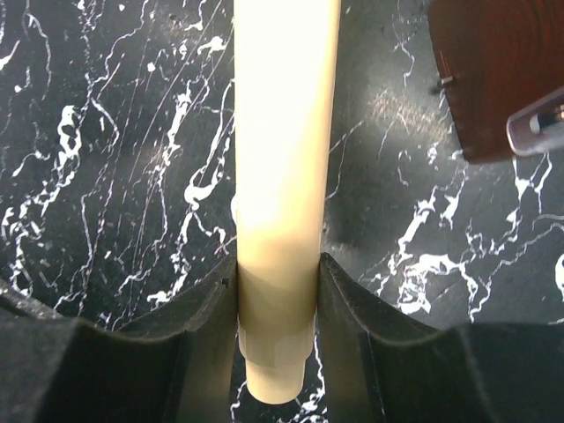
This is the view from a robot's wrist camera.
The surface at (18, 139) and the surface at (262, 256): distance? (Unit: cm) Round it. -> 31 centimetres
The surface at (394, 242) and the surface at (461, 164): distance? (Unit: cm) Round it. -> 7 centimetres
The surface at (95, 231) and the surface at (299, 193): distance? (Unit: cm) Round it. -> 26 centimetres
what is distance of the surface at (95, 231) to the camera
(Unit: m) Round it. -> 0.31 metres
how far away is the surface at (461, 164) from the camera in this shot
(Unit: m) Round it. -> 0.22 metres
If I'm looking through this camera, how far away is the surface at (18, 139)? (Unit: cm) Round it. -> 31 centimetres
